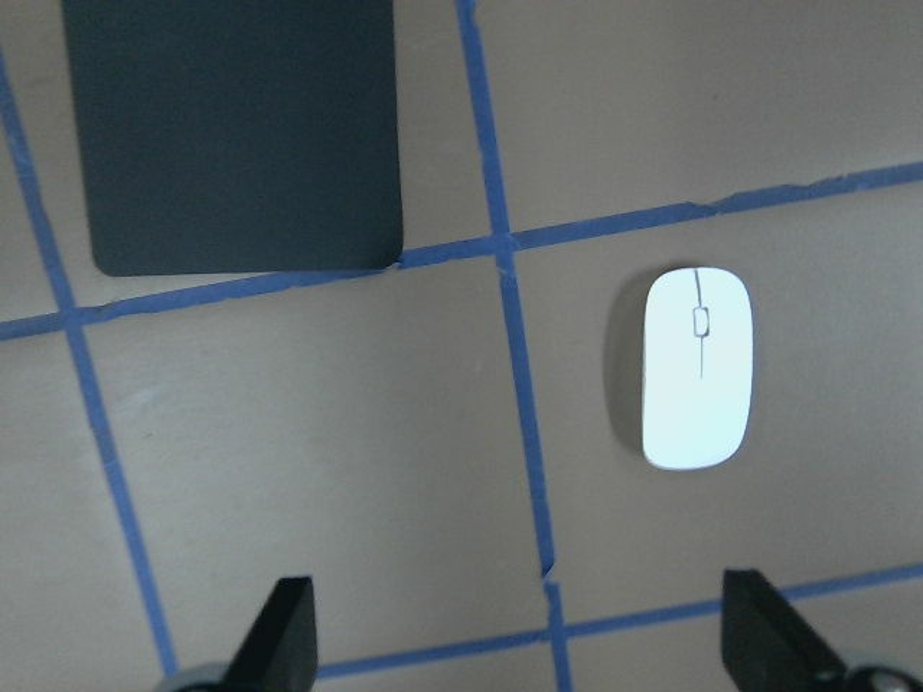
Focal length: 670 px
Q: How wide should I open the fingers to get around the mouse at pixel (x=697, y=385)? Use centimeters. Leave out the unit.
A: 5.8
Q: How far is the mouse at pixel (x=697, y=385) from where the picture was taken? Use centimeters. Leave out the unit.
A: 35.8
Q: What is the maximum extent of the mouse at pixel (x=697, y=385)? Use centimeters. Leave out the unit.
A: 11.4
